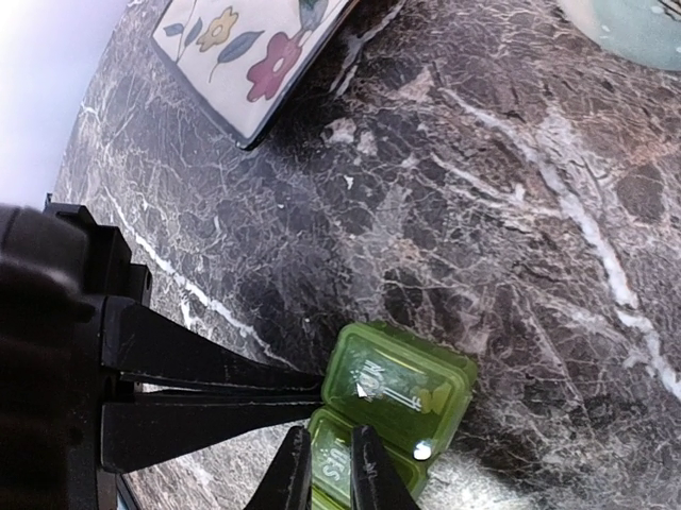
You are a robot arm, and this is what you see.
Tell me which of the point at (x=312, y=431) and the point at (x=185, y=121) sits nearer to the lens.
the point at (x=312, y=431)
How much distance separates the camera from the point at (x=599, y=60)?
3.3 in
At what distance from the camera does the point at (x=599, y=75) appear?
3.3 in
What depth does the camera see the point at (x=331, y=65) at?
5.8 in
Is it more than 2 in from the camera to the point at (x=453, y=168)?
yes
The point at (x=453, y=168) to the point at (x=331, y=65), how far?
3.0 in
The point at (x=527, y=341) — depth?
3.7 in
